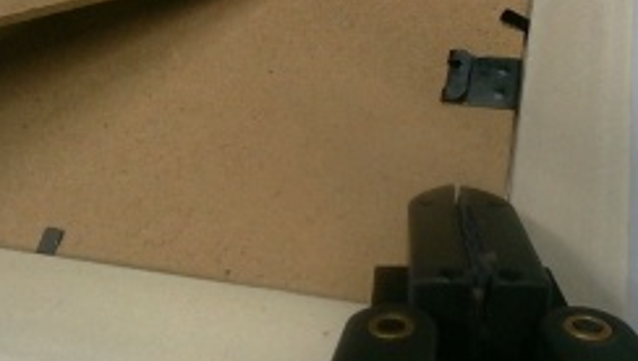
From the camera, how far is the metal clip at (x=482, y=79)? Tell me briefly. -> I'd estimate 0.141 m.
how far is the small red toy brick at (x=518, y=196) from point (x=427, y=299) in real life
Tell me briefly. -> I can't see the small red toy brick here.
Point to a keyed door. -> I can't find the keyed door in this picture.
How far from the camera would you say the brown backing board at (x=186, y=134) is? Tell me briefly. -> Close to 0.156 m.
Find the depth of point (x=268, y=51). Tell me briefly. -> Looks like 0.167 m.
